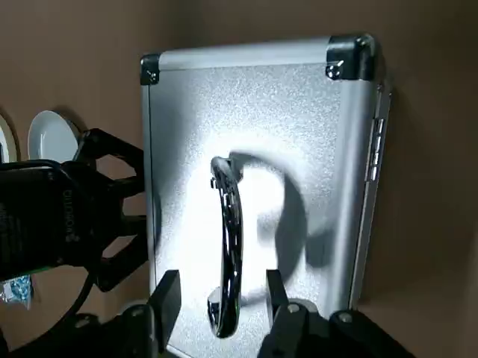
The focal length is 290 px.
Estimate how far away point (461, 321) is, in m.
0.272
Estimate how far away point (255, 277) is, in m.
0.189
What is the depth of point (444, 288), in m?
0.274
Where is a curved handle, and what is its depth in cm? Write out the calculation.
Location: (228, 239)
Edges: (224, 338), (228, 158)
Size in the image = √((228 − 224)² + (338 − 158)²) = 180 px
True size ≈ 10.6 cm
Distance from the camera = focal length × true size ÷ size in the image = 290 × 10.6 ÷ 180 = 17.1 cm
